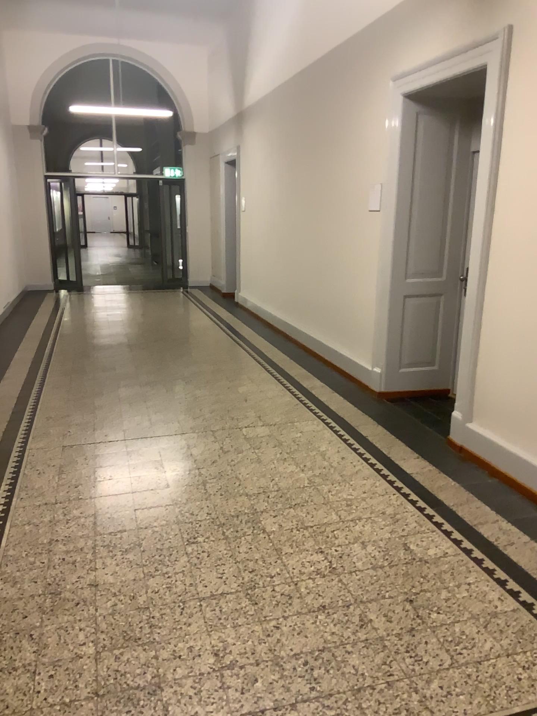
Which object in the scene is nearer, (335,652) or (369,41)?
(335,652)

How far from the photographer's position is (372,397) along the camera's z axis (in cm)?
494

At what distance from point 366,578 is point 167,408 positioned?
2460mm

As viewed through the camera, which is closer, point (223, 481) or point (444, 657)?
point (444, 657)

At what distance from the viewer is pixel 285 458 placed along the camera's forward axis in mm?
3717

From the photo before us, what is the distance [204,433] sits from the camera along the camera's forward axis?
410 cm

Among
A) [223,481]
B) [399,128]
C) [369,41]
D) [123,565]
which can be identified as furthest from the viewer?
[369,41]

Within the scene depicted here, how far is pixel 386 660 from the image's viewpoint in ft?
6.72

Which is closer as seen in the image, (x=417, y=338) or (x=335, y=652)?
(x=335, y=652)

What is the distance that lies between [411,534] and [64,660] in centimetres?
162

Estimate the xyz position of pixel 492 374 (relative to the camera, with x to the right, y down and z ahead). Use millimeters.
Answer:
(1356, 149, 3568)

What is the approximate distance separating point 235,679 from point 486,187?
293 centimetres

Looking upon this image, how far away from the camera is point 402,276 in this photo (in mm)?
4738

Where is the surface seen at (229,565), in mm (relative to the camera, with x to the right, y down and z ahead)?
(-167, 942, 2596)

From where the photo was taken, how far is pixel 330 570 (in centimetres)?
256

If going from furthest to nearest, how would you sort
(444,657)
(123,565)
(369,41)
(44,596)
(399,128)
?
(369,41) → (399,128) → (123,565) → (44,596) → (444,657)

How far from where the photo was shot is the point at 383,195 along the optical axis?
4.64 meters

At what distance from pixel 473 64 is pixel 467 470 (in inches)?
96.4

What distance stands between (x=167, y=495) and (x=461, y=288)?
10.0ft

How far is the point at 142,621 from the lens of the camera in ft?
7.33

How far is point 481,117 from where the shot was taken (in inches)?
144

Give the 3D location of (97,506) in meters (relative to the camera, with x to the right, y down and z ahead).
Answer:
(-0.89, 0.82, 3.09)

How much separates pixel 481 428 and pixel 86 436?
2.57 m
